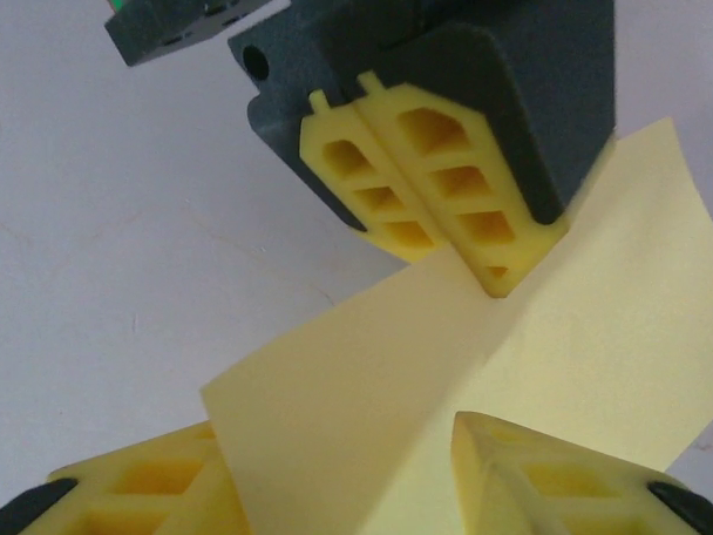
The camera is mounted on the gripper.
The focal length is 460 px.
Query: which of point x=289, y=89 and point x=101, y=407 does the camera see from farther away
Result: In this photo, of point x=289, y=89 and point x=101, y=407, the more distant one is point x=101, y=407.
Query: Check if point x=395, y=215 is closer to camera than point x=380, y=271. True or false?
Result: true
Query: Compared with point x=330, y=224, is point x=269, y=130 closer to the camera? True or false?
Result: true
Query: How far is point x=274, y=516 from where the picture was taken?
Result: The range from the camera to point x=274, y=516 is 7.5 cm.
Query: how far is point x=380, y=271 from point x=395, y=215 in real life
Result: The segment joining point x=395, y=215 and point x=380, y=271 has a length of 6.5 cm.
